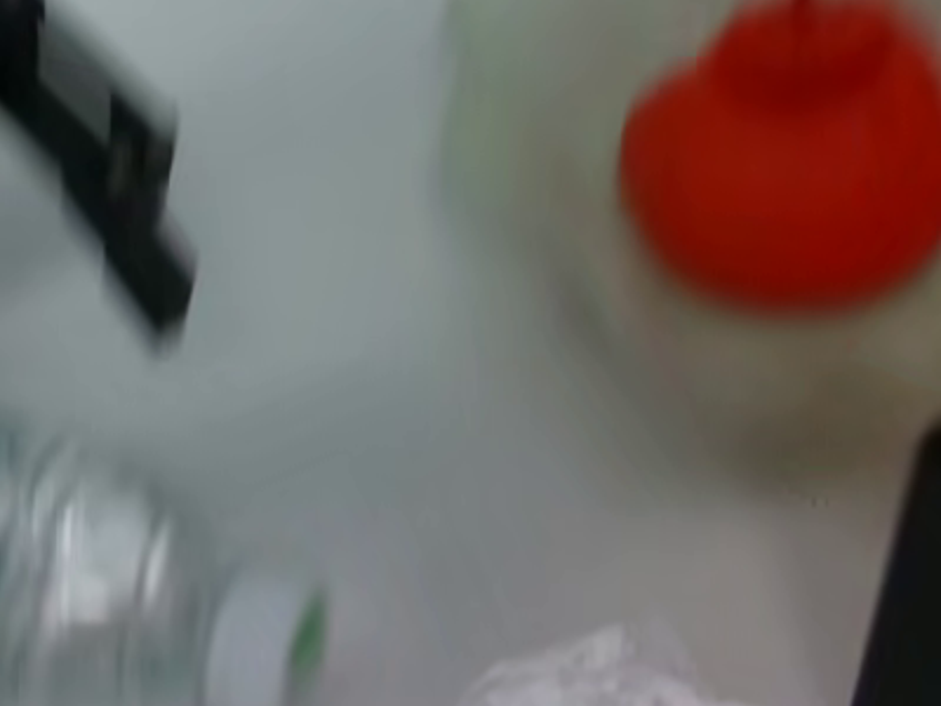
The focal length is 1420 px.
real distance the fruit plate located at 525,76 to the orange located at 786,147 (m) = 0.086
